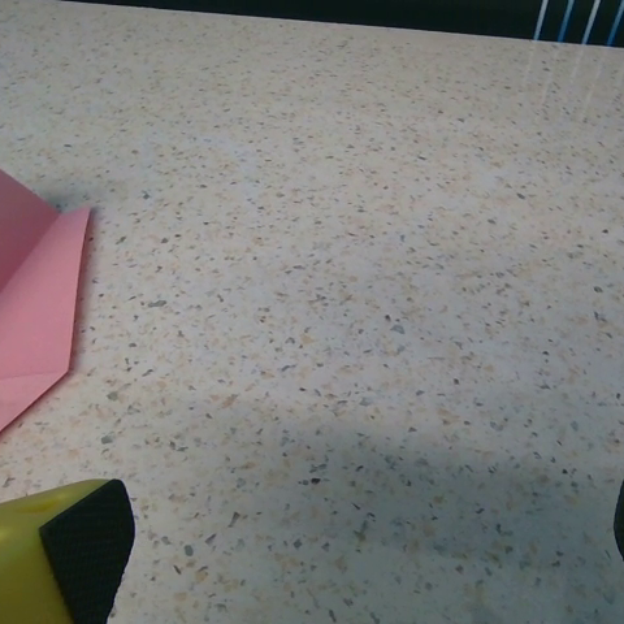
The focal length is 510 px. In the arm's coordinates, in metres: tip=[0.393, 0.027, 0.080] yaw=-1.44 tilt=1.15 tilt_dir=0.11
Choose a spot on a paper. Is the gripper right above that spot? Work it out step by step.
Paper: at (14, 250)
Where the gripper would land: (368, 591)
Gap right in the picture ≈ -0.157 m
Gap up in the picture ≈ 0.135 m
Picture right, in the arm's axes = (cos(yaw), sin(yaw)) = (cos(-1.44), sin(-1.44)) = (0.130, -0.991)
Picture up, in the arm's axes = (-sin(yaw), cos(yaw)) = (0.991, 0.130)
Move = gap right × picture right + gap up × picture up = -0.157 × (0.130, -0.991) + 0.135 × (0.991, 0.130) = (0.113, 0.173) m
Goal = tip + move = (0.393, 0.027) + (0.113, 0.173) = (0.506, 0.200) m
Distance to move = √(0.113² + 0.173²) = 0.207 m
Lined up (within 0.02 m)? 0.207 ≥ 0.02, so no
